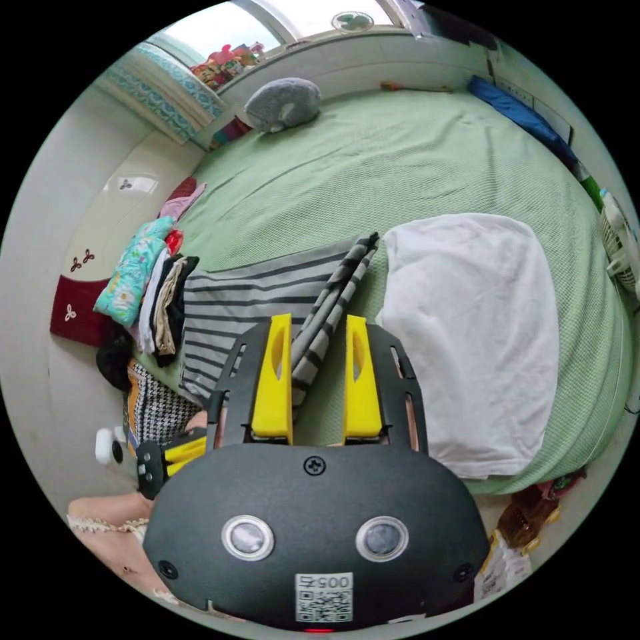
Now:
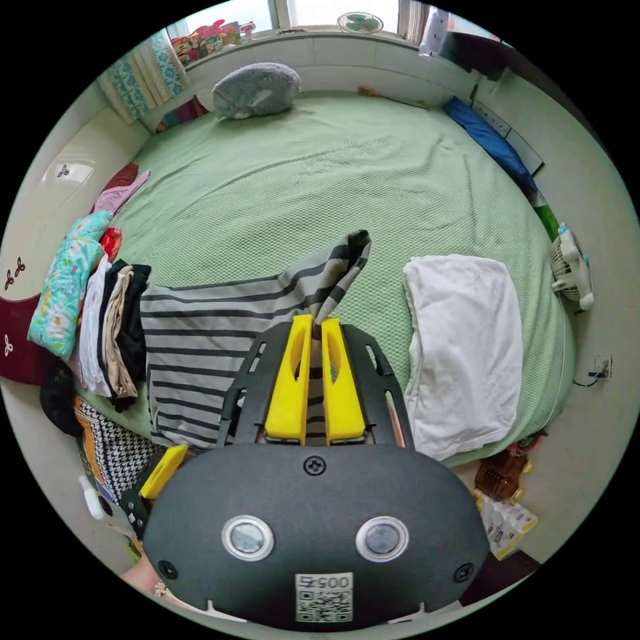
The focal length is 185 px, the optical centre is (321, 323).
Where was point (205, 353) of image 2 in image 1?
[221, 319]
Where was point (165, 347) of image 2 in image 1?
[196, 314]
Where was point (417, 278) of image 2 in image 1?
[394, 243]
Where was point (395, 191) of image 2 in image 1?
[397, 169]
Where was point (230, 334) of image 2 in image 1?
[239, 304]
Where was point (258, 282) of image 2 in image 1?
[265, 262]
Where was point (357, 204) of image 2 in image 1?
[355, 187]
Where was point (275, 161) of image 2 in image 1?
[295, 164]
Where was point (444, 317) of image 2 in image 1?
[417, 278]
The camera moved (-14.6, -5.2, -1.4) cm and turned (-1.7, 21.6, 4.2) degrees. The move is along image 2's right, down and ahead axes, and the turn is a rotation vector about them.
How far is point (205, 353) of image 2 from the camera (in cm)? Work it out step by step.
In image 1: (221, 319)
Lens distortion: too large to triangulate
Depth ≈ 28.3 cm
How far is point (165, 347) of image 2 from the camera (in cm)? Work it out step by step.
In image 1: (196, 314)
Lens distortion: too large to triangulate
Depth ≈ 27.2 cm
